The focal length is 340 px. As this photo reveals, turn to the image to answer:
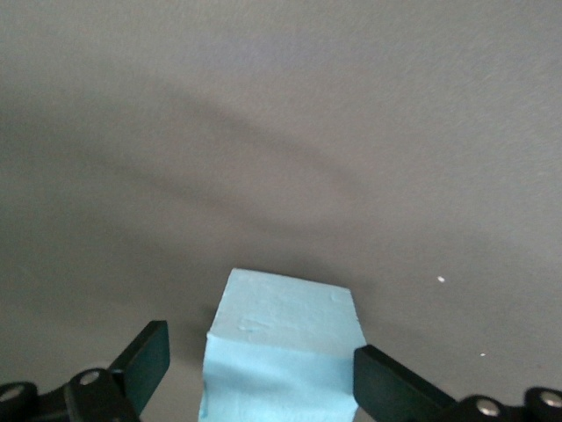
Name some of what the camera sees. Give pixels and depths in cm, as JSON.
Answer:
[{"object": "blue block", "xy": [285, 334], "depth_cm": 13.7}]

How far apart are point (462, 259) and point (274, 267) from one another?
9.5cm

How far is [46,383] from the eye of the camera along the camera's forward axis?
0.685ft

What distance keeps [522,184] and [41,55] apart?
0.232 meters

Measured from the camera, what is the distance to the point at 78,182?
0.172 m

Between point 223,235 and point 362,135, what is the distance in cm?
8.4

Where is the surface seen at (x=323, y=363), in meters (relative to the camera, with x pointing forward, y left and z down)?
(0.131, -0.016, 0.058)

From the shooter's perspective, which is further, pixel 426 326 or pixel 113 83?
pixel 426 326

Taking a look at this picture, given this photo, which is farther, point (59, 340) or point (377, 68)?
point (59, 340)

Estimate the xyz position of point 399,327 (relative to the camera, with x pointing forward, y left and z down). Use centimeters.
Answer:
(18.2, -6.3, 6.2)

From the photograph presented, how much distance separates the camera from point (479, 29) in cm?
14.1

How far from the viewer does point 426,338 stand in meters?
0.182

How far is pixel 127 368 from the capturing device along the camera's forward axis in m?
0.116

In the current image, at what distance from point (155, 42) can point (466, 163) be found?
0.152 meters

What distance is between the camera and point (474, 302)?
175 mm

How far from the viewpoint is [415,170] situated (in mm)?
159

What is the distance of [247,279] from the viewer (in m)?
0.168

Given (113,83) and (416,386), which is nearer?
(416,386)
